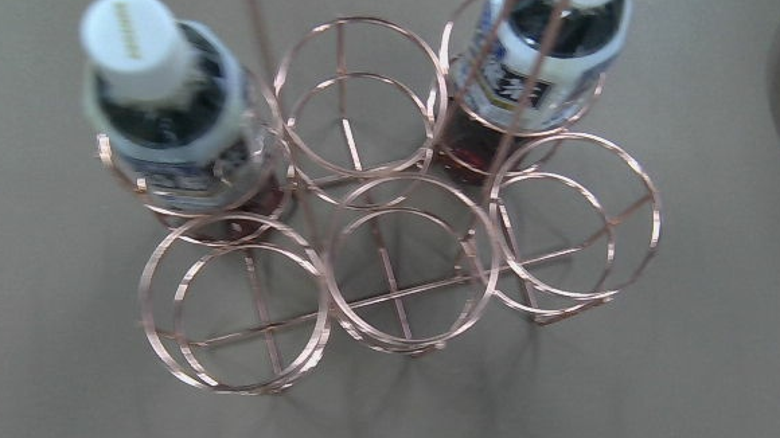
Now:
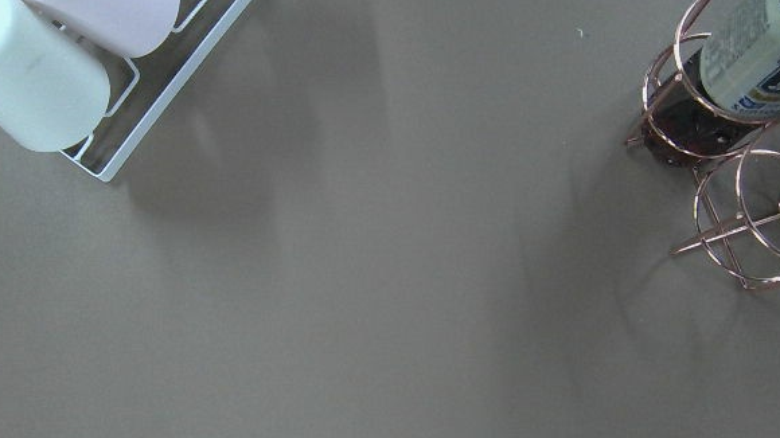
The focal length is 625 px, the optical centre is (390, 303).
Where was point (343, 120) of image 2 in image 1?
out of view
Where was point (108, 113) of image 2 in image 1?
out of view
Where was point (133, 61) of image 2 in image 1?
out of view
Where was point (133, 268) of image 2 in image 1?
out of view
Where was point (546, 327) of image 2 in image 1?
[46, 417]
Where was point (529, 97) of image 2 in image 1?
[75, 150]
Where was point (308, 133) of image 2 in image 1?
out of view
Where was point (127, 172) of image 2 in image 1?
out of view
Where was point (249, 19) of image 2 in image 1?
out of view
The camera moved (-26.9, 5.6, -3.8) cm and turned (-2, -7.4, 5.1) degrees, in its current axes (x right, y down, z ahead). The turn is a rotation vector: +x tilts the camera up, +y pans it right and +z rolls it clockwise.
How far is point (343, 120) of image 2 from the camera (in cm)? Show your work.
Match in image 1: out of view, so can't triangulate
Estimated depth ~ 48.3 cm
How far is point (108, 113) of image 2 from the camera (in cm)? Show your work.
Match in image 1: out of view, so can't triangulate
Estimated depth ~ 48.7 cm
